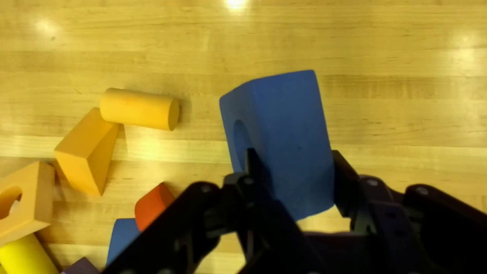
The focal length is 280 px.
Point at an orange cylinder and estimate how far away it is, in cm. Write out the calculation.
Position in the image: (138, 109)
Edge pixels: (100, 102), (179, 114)
Span in pixels = √((179 − 100)² + (114 − 102)²) = 80 px
Physical span ≈ 8.2 cm
Distance from the camera = focal length × physical span / span in pixels = 280 × 8.2 / 80 = 28.7 cm
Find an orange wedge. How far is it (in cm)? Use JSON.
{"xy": [87, 150], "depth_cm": 29.1}
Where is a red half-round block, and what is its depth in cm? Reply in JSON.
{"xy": [151, 205], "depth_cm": 30.1}
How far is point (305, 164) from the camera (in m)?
0.144
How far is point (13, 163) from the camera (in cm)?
34.3
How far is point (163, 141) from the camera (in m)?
0.330
